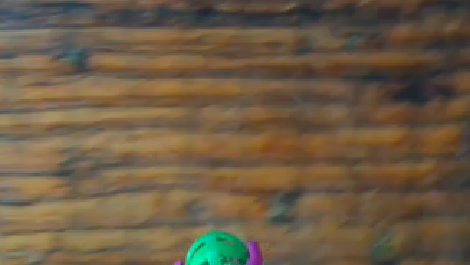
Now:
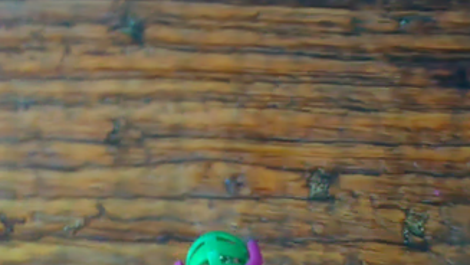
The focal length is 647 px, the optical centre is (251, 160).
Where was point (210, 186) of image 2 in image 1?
[168, 213]
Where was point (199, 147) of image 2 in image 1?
[153, 175]
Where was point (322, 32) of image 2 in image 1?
[269, 53]
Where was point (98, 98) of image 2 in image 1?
[47, 130]
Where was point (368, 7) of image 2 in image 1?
[314, 26]
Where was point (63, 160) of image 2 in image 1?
[17, 195]
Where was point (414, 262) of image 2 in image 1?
out of view
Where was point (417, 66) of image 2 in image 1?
[370, 83]
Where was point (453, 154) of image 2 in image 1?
[414, 169]
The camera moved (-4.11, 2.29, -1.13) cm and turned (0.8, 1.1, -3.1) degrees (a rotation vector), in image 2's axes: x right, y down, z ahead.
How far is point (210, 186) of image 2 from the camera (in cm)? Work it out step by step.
Match in image 1: (168, 213)
Lens distortion: small
With the camera's turn undone = (168, 213) rotated by (-0.8, -1.1, 3.1) degrees = (152, 217)
Parallax in x = 152 - 210 = -58 px
Pixels from centre = 152 - 251 = -99 px
Depth = (focal length * move right - pixels from centre * move ahead) / parallax = (647 * (-4.11) - (-99) * (-1.13)) / (-58) = (-2659.17 - 111.87) / (-58) = -2771.04 / (-58) = 47.8 cm
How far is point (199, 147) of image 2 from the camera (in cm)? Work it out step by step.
Match in image 1: (153, 175)
Lens distortion: small
With the camera's turn undone = (153, 175) rotated by (-0.8, -1.1, 3.1) degrees = (139, 178)
Parallax in x = 139 - 199 = -60 px
Pixels from centre = 139 - 251 = -112 px
Depth = (focal length * move right - pixels from centre * move ahead) / parallax = (647 * (-4.11) - (-112) * (-1.13)) / (-60) = (-2659.17 - 126.56) / (-60) = -2785.73 / (-60) = 46.4 cm
